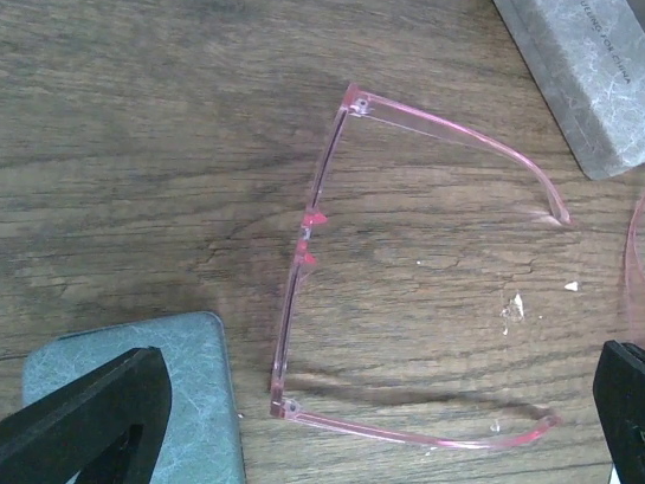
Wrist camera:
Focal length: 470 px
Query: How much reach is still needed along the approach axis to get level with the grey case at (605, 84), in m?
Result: Approx. 0.196 meters.
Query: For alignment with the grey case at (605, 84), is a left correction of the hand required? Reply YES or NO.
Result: NO
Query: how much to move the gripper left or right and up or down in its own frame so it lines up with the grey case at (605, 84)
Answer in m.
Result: Right 0.128 meters / up 0.023 meters.
